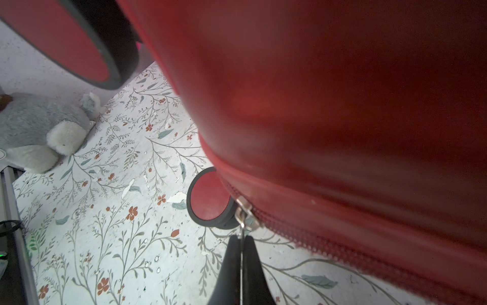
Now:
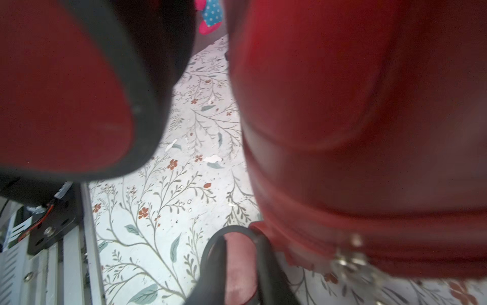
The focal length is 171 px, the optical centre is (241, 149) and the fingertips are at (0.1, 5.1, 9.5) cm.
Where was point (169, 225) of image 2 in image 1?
[136, 295]
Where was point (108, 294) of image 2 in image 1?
out of view
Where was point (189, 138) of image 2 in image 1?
[148, 175]
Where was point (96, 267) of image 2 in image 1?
out of view
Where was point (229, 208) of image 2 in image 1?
[203, 258]
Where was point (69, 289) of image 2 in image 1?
out of view
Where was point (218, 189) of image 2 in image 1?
[187, 236]
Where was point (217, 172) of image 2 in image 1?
[185, 214]
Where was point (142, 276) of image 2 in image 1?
out of view
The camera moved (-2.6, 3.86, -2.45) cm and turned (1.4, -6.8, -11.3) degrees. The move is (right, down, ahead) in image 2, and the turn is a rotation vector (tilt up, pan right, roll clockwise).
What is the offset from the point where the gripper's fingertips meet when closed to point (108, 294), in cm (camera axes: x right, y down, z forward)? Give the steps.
Same point in image 1: out of view, so can't triangulate
Depth by eye ~ 18.8 cm
Right of the camera ~ -14.7 cm
Down from the camera ~ 14.9 cm
From the fingertips = (right, down, depth) - fingertips = (-14.7, 14.9, 18.8) - (0.1, 5.1, 9.5) = (-14.8, 9.8, 9.3) cm
Between the fingers? no
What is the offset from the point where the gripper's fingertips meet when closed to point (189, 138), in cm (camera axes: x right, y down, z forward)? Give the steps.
Same point in image 1: (148, 175)
Lens distortion: small, but non-square pixels can throw off triangulation
Depth by eye ~ 31.6 cm
Right of the camera ~ -9.5 cm
Down from the camera ~ -1.9 cm
From the fingertips = (right, down, depth) - fingertips = (-9.5, -1.9, 31.6) - (0.1, 5.1, 9.5) = (-9.6, -7.0, 22.1) cm
Between the fingers? no
